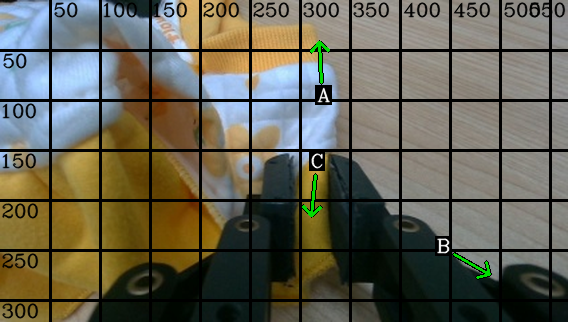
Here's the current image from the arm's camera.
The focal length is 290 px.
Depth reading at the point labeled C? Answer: approximately 0.089 m
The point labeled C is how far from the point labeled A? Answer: approximately 0.110 m
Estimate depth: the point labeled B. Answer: approximately 0.096 m
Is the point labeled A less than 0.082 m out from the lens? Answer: no
